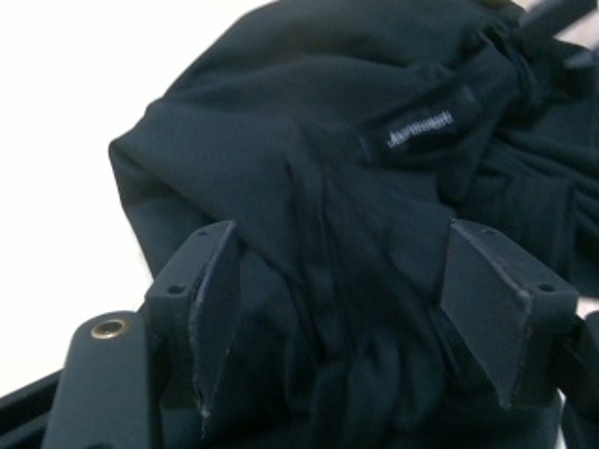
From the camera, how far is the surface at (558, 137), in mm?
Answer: 217 millimeters
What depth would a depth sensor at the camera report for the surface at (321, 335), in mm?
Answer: 138 millimeters
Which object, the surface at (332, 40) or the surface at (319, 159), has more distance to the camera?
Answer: the surface at (332, 40)
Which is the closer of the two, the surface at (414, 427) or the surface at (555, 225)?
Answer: the surface at (414, 427)
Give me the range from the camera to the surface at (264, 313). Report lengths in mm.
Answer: 139 millimeters
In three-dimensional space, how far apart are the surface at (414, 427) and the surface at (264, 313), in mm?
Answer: 58 millimeters
